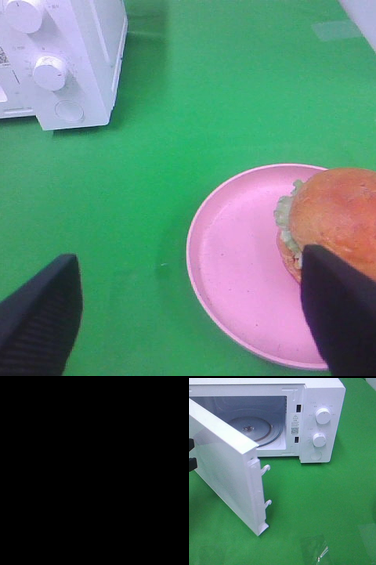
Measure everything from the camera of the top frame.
remaining gripper advance to the pink plate seen at (236,259)? [millimeters] Answer: 229 mm
How far left or right should I steer the arm to line up with the pink plate seen at (236,259)? [millimeters] Answer: right: 55 mm
